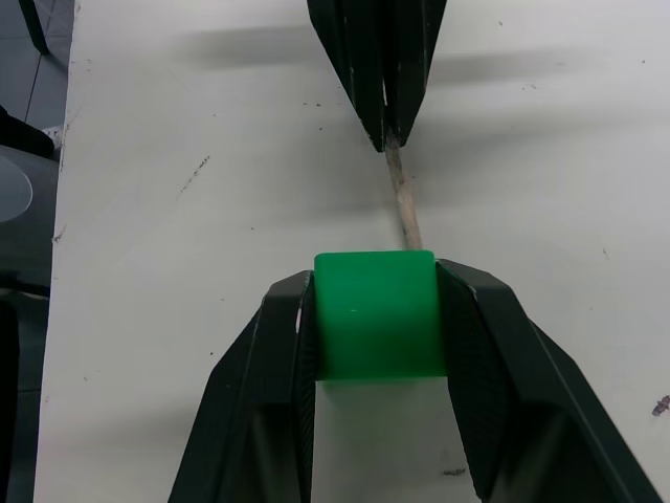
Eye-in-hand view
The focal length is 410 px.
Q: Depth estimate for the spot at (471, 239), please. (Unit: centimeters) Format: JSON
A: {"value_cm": 12.7}
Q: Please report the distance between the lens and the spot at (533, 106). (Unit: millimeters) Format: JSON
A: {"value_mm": 151}
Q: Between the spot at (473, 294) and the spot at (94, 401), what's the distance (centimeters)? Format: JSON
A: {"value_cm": 9.9}
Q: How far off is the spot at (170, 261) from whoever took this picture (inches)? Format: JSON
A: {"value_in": 4.8}
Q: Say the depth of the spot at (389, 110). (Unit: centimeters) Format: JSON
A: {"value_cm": 11.6}
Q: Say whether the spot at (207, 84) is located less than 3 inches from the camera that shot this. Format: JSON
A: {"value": false}
